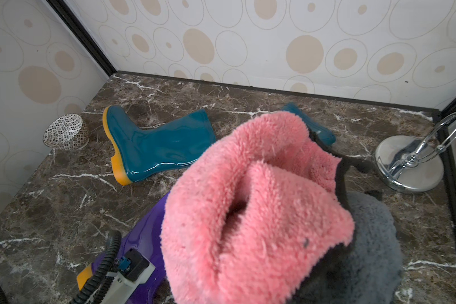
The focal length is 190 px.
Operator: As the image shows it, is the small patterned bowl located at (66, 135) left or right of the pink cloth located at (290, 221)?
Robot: left
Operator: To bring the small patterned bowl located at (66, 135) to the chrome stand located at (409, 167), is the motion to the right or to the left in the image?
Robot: right
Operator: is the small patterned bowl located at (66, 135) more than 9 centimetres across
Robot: yes
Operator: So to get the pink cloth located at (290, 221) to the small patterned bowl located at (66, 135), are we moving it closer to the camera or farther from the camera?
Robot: farther
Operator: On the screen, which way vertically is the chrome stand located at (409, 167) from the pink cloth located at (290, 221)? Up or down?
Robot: up
